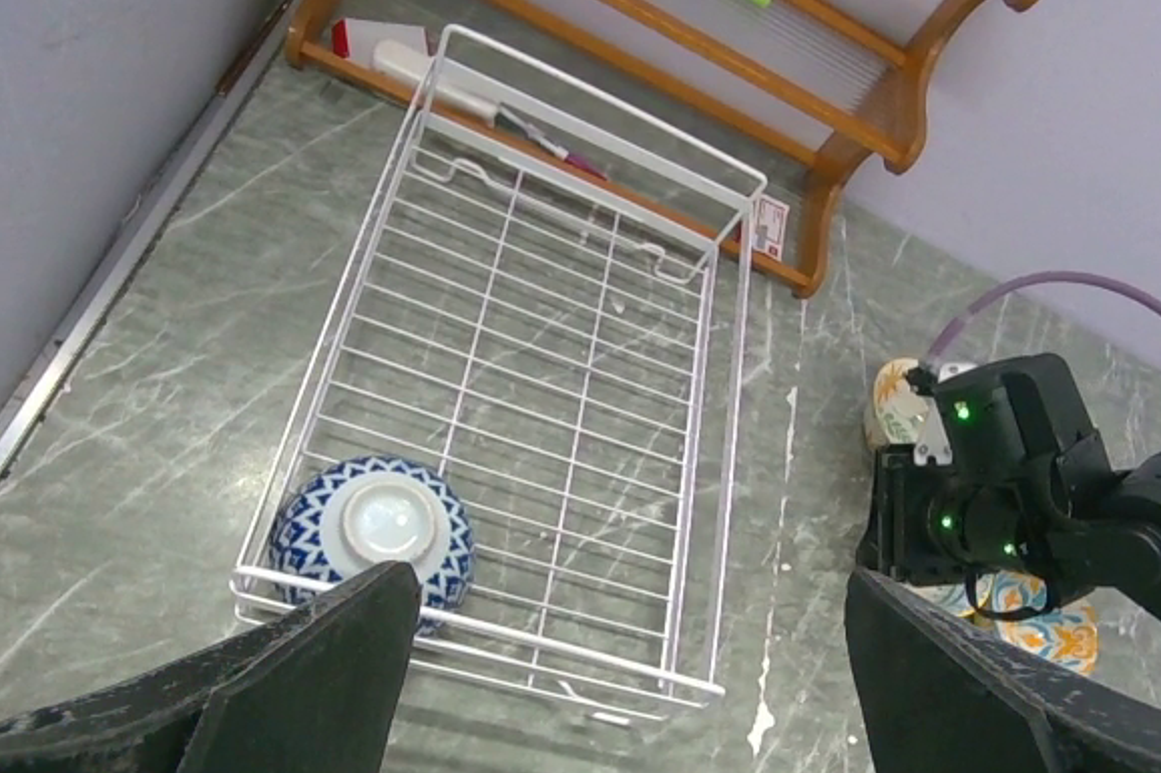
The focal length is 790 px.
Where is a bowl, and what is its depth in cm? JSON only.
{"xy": [370, 508], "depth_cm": 42.4}
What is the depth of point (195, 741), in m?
0.07
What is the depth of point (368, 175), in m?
0.62
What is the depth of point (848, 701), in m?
0.62
